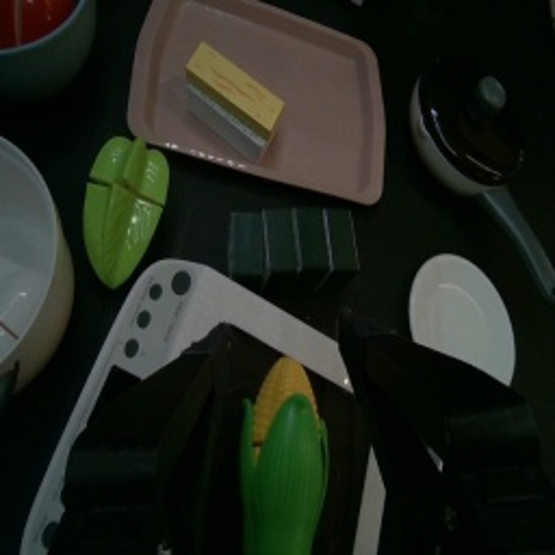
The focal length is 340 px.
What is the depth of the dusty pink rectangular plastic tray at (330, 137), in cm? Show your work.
Real span ≈ 22.5 cm
Edge pixels: (137, 52), (384, 128)
Apparent span = √((384 - 137)² + (128 - 52)²) = 258 px
Distance from the camera = focal length × real span / apparent span = 340 × 22.5 / 258 = 29.7 cm
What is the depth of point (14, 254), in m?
0.214
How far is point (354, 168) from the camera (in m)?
0.308
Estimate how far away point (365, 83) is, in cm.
34.0
